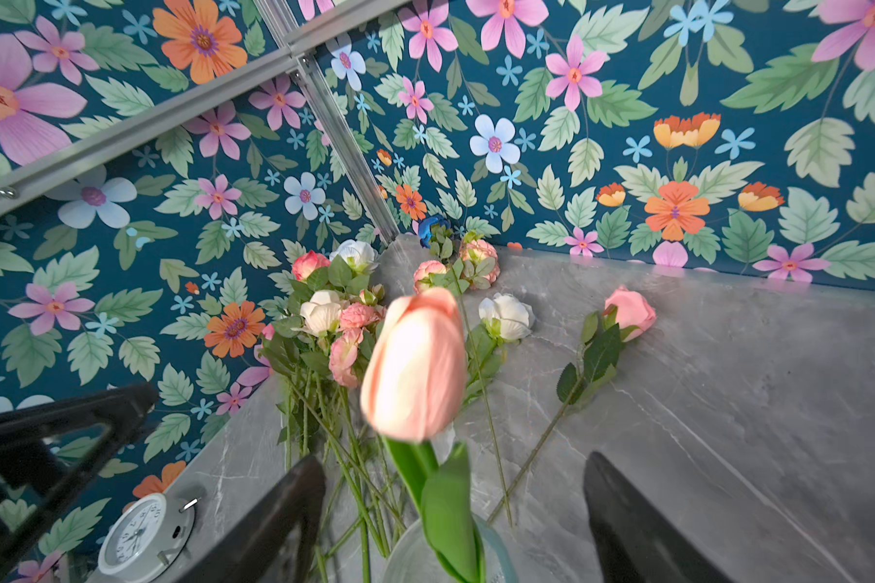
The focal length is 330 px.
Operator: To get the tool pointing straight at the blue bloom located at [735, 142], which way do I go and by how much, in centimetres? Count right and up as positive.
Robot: 31.1, 5.8
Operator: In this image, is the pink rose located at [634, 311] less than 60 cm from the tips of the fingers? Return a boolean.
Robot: True
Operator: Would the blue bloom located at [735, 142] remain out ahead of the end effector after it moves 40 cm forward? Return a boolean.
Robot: False
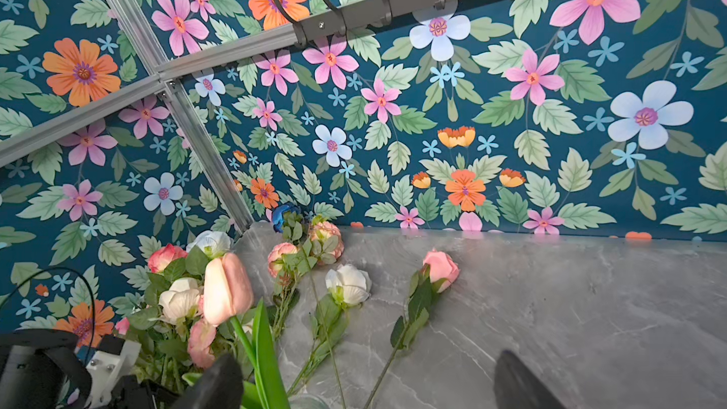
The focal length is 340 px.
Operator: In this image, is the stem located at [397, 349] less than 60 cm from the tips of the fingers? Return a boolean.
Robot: True
